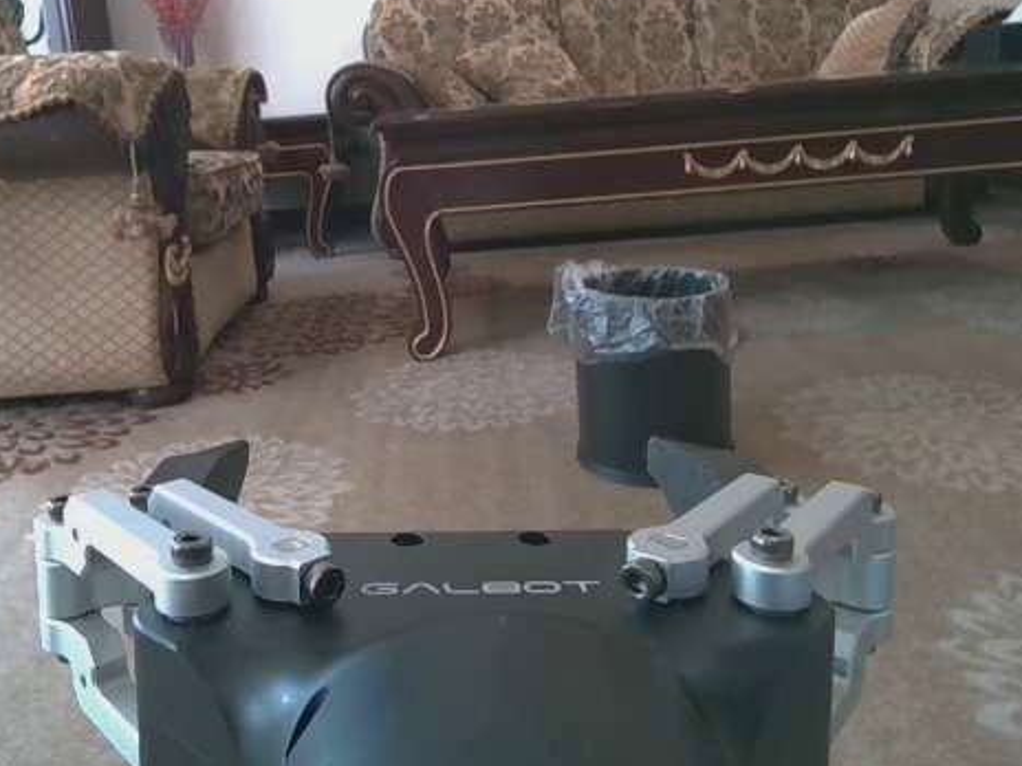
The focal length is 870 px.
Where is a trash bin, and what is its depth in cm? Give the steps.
Location: (650, 333)
Edges: (579, 373), (728, 376)
Size in pixels = sqrt((728 - 579)^2 + (376 - 373)^2) = 149 px
True size: about 19.8 cm
Depth = focal length * true size / size in pixels = 870 * 19.8 / 149 = 115.6 cm
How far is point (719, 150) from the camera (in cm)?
173.5
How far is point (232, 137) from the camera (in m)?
2.274
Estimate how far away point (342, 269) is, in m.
2.867
